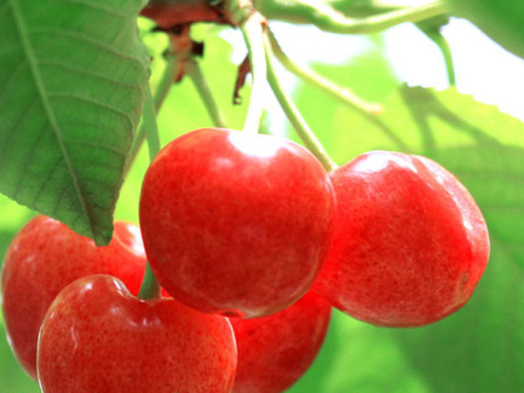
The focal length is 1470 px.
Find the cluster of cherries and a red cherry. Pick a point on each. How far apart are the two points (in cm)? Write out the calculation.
Cluster of cherries: pixel (230, 281), depth ≈ 16.4 cm
Red cherry: pixel (132, 368), depth ≈ 17.1 cm
Difference across the image ≈ 1.6 cm
Depth difference = 17.1 - 16.4 = 0.7 cm
Distance = √(difference across the image² + depth difference²) = √(1.6² + 0.7²) = 1.7 cm
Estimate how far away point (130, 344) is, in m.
0.17
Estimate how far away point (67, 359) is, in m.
0.17
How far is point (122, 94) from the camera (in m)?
0.17
